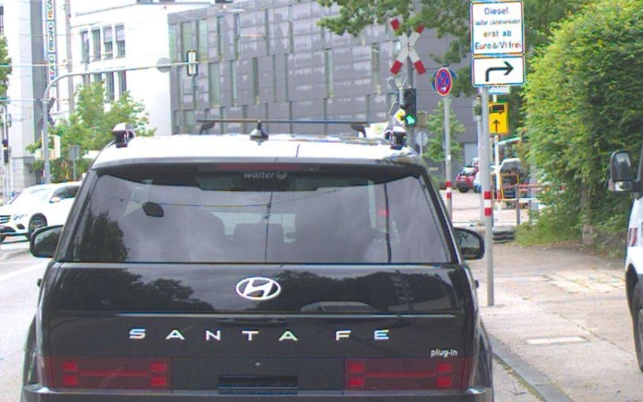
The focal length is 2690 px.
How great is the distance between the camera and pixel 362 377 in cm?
979

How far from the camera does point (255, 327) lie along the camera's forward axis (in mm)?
9851

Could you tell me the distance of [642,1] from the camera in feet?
148

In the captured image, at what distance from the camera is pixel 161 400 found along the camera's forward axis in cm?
986

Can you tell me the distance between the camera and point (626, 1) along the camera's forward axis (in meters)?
45.4

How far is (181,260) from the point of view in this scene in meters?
9.79

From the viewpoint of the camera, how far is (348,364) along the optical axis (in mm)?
9894

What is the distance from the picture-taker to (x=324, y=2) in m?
55.2
